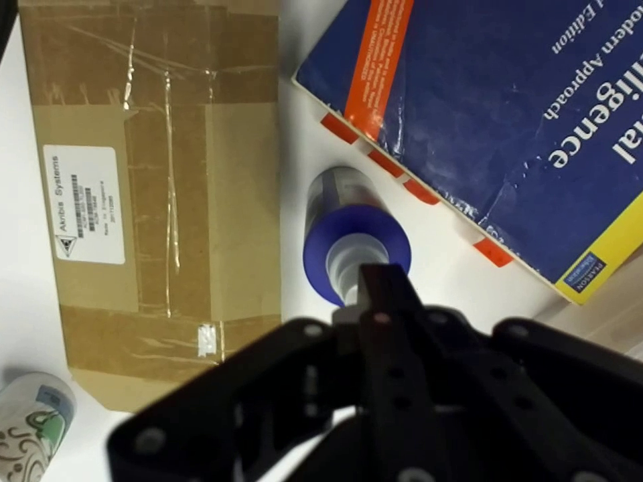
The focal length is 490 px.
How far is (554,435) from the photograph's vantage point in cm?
8.0

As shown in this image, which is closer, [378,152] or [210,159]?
[210,159]

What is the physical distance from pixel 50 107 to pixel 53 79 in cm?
1.7

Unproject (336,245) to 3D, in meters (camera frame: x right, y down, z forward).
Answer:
(0.006, 0.002, 0.221)

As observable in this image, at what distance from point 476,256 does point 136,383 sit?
0.261m

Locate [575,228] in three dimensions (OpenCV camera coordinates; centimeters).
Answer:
(16.4, -0.8, 33.1)

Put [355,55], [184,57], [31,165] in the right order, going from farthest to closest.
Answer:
[31,165]
[355,55]
[184,57]

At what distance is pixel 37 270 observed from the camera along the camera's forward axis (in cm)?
36.7

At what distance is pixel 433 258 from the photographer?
369 millimetres

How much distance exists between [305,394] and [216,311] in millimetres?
204

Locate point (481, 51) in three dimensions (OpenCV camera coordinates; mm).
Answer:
(95, -113, 301)

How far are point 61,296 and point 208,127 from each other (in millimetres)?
159

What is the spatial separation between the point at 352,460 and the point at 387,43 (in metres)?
0.264

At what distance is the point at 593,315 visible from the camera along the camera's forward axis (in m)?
0.344

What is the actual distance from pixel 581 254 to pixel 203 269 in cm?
24.6

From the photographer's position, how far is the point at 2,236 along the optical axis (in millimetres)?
360

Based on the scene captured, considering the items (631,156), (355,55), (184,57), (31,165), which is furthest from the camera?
(31,165)

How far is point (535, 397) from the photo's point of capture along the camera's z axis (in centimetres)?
9.3

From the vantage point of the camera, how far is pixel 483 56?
0.302 meters

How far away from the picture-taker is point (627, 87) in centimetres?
30.8

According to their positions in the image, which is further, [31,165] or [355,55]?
[31,165]

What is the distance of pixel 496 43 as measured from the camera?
0.984 feet

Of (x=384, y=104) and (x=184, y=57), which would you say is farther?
(x=384, y=104)
